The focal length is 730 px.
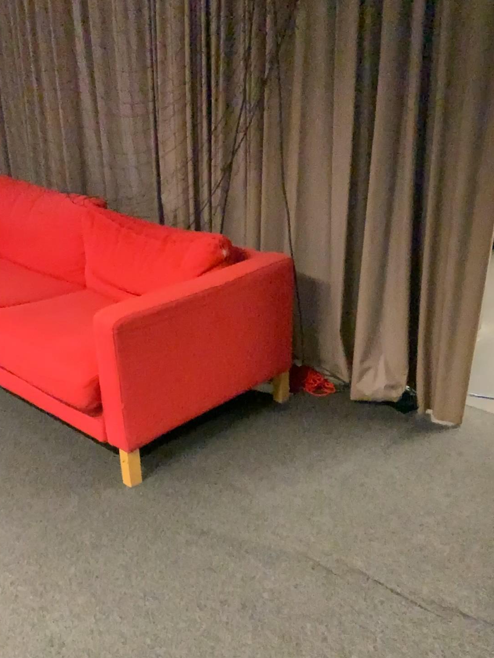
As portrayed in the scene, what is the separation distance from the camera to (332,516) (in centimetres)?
235

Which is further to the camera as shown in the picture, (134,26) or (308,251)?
(134,26)

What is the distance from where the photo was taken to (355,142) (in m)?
2.77

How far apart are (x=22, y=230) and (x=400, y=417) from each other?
2053mm

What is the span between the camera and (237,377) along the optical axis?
278 cm

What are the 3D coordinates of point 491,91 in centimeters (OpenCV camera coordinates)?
(81, -79, 243)

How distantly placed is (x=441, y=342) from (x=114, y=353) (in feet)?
4.05

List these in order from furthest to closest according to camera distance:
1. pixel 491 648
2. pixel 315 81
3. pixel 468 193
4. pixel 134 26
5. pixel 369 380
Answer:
pixel 134 26 > pixel 369 380 > pixel 315 81 > pixel 468 193 > pixel 491 648

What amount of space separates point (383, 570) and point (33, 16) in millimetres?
3338

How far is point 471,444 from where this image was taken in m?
2.74

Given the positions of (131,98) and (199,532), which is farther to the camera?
(131,98)

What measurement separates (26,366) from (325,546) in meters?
1.23

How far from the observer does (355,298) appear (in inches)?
117

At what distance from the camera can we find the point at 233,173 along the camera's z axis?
123 inches

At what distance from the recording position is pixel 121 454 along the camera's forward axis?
249 centimetres

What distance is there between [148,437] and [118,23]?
2.08 m

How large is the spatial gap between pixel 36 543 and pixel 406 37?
6.86ft

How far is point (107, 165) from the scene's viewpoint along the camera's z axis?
3.85m

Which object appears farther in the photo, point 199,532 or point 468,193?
point 468,193

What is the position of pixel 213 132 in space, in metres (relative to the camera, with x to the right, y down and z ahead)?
(-0.15, -0.85, 3.15)

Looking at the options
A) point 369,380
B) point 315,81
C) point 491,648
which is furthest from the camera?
point 369,380

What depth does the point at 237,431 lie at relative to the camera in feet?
9.34

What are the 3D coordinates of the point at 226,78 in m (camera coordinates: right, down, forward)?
(-0.08, -1.04, 3.01)
